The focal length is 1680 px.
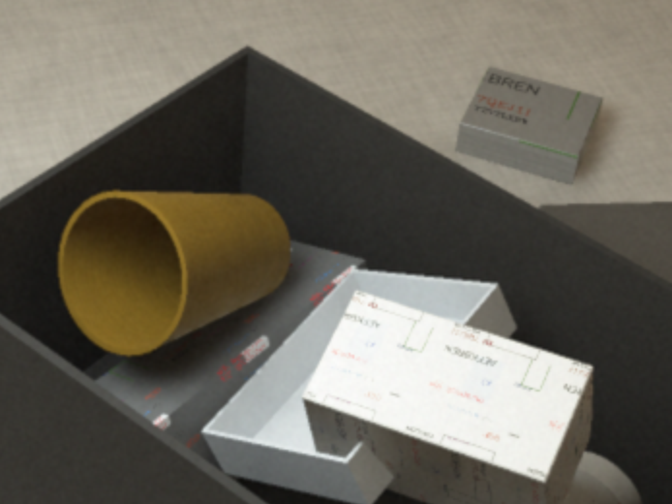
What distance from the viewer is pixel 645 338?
0.905 m

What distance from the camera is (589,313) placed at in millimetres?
923

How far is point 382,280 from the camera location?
971 mm

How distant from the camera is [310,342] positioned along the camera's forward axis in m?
0.962

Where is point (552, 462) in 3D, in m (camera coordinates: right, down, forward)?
(0.102, 0.099, 0.795)

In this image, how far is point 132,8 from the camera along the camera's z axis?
1.319 m

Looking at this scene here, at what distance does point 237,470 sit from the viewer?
91.2 cm

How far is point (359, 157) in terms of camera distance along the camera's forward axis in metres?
0.983

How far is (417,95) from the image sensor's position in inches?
49.81

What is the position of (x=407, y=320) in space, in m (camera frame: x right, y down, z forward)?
(0.036, 0.035, 0.847)

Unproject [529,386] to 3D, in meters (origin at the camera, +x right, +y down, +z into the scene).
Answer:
(0.094, 0.065, 0.819)

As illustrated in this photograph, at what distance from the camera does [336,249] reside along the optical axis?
1040mm
